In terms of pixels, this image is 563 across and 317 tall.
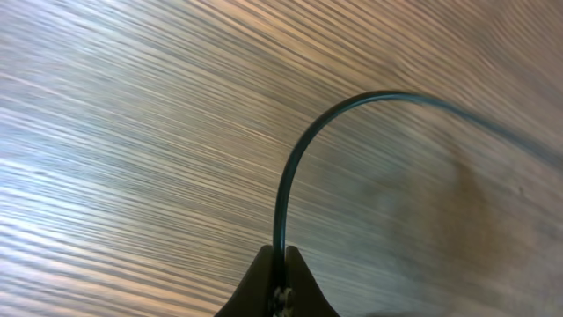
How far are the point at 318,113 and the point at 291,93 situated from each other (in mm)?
16

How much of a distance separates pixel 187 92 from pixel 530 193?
0.210 m

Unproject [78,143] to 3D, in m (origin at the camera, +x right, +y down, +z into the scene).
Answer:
(-0.089, -0.007, 0.123)

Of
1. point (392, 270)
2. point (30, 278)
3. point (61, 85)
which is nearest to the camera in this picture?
point (61, 85)

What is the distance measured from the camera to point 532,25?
14.3cm

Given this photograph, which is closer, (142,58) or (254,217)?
(142,58)

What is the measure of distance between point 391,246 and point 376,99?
0.090m

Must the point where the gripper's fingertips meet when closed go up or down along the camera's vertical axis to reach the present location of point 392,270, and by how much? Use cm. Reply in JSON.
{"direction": "down", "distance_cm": 3.6}

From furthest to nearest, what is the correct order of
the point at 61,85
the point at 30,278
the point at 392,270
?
the point at 392,270 → the point at 30,278 → the point at 61,85

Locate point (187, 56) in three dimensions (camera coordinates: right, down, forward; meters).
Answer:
(-0.040, -0.044, 0.121)

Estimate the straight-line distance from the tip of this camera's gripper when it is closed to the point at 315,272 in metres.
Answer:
0.081

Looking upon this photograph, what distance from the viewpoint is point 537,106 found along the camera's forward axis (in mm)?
159

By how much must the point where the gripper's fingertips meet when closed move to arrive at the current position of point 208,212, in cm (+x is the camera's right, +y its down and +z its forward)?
(-3.6, -0.7, 4.9)

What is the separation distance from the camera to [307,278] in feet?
0.228

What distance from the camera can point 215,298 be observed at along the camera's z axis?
160 millimetres

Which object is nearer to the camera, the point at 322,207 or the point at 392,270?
the point at 322,207

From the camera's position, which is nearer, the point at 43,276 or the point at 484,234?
the point at 43,276

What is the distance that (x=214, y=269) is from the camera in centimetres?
15.5

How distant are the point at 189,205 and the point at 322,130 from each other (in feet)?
0.248

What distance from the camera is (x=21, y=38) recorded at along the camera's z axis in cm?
10.9

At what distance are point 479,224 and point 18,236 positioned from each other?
9.92 inches

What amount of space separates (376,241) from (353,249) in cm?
1.5

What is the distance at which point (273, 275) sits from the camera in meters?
0.078

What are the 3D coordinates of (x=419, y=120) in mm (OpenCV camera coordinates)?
(72, -21, 149)

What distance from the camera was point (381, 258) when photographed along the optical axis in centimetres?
17.2

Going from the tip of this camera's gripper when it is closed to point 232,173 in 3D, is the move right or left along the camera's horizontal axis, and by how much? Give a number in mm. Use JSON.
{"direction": "left", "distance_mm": 23}

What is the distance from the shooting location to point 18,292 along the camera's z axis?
14.0cm
